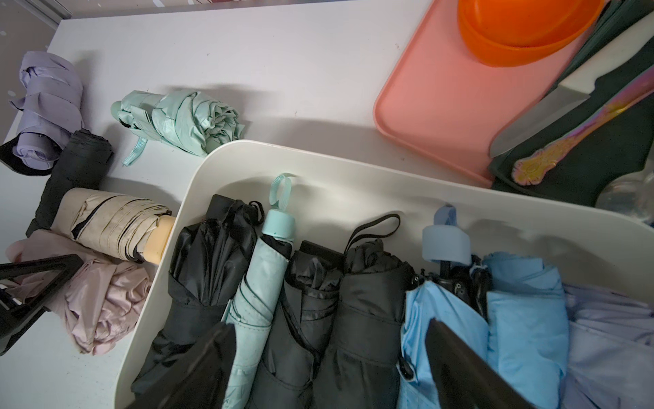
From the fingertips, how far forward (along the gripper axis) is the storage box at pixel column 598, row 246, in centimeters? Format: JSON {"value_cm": 8.3}
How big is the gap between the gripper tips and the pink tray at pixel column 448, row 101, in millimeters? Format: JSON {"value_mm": 266}
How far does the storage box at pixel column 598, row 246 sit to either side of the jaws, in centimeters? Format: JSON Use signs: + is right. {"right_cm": 20.8}
